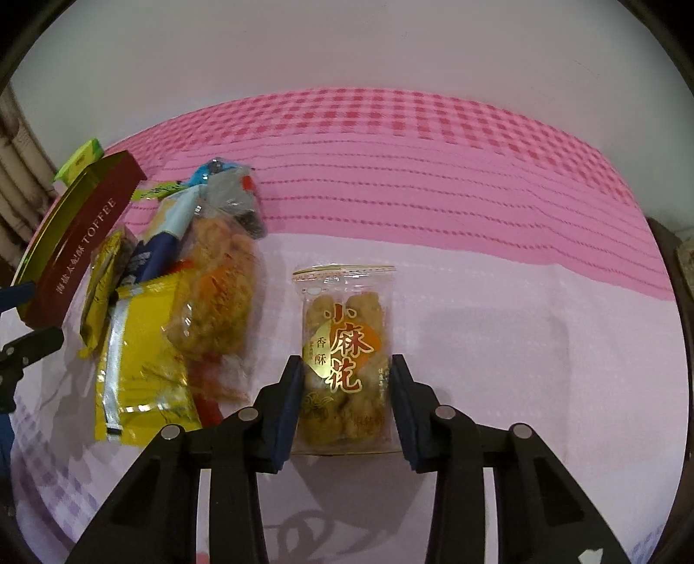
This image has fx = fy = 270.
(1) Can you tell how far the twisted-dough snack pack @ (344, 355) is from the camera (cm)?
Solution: 10.5
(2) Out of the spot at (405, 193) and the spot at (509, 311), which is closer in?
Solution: spot at (509, 311)
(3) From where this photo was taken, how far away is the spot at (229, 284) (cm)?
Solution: 11.7
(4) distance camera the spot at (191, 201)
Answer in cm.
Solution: 16.8
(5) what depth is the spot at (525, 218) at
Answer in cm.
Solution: 16.3
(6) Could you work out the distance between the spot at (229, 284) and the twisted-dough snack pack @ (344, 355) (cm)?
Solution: 6.3
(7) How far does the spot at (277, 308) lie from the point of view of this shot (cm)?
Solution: 14.6
